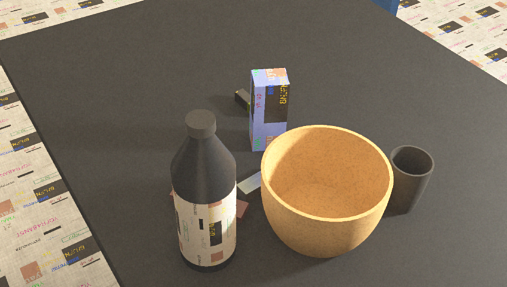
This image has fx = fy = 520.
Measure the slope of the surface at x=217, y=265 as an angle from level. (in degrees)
89

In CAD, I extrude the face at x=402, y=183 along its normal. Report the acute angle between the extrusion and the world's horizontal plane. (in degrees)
2

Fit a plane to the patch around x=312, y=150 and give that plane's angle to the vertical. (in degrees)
6

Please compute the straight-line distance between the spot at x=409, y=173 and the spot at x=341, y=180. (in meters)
0.09

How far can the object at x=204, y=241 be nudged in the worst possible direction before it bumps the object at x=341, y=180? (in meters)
0.04

